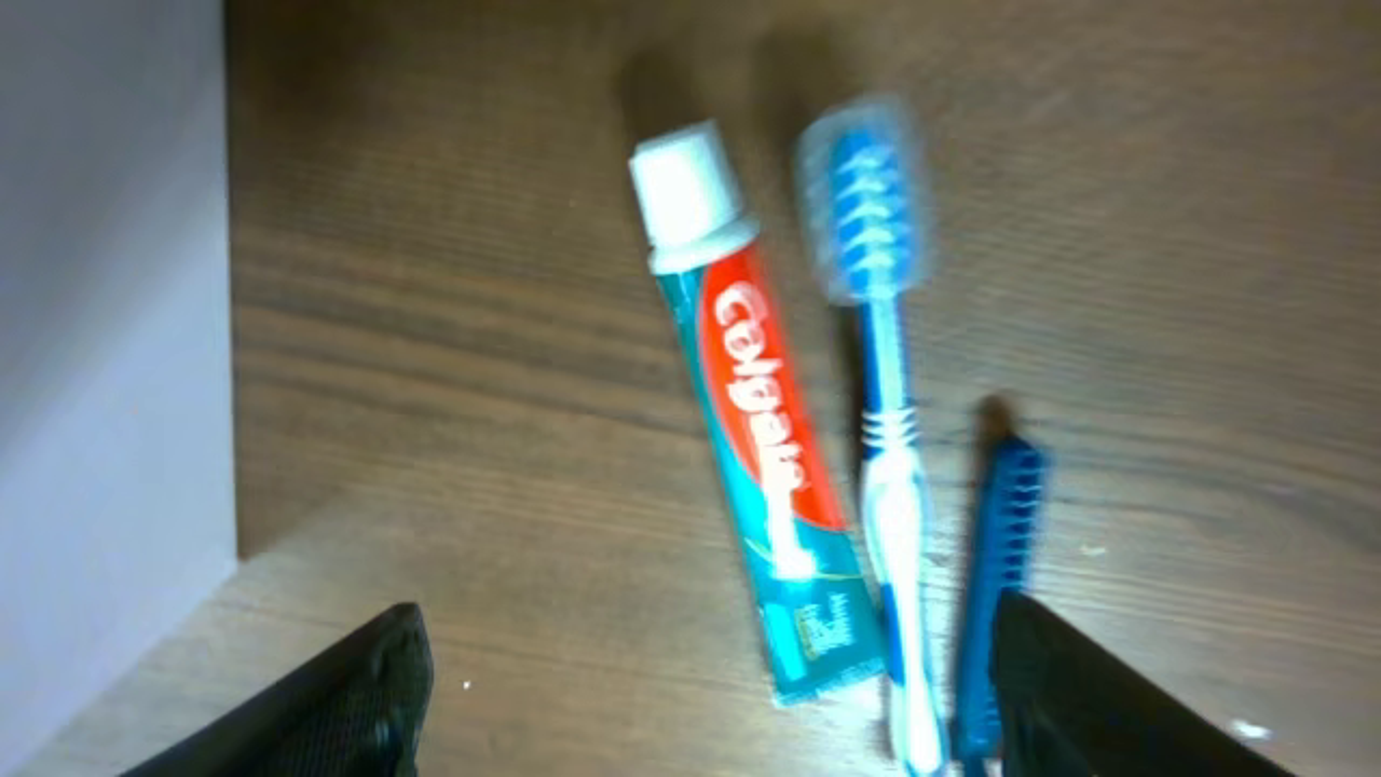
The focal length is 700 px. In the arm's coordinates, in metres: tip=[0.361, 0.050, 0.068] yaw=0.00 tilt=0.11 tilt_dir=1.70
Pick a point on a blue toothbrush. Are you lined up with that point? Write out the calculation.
Blue toothbrush: pixel (866, 206)
Where the gripper would land: (690, 429)
Offset right in the image: about 0.032 m
Offset up in the image: about 0.054 m
Image right, in the arm's axes = (cos(yaw), sin(yaw)) = (cos(0.00), sin(0.00)) = (1.000, 0.000)
Image up, in the arm's axes = (-sin(yaw), cos(yaw)) = (0.000, 1.000)
Move = offset right * image right + offset up * image up = 0.032 * (1.000, 0.000) + 0.054 * (0.000, 1.000) = (0.032, 0.054) m
Goal = tip + move = (0.361, 0.050) + (0.032, 0.054) = (0.393, 0.104) m
Length of the move = sqrt(0.032^2 + 0.054^2) = 0.063 m
Lined up (within 0.02 m)? 0.063 >= 0.02, so no
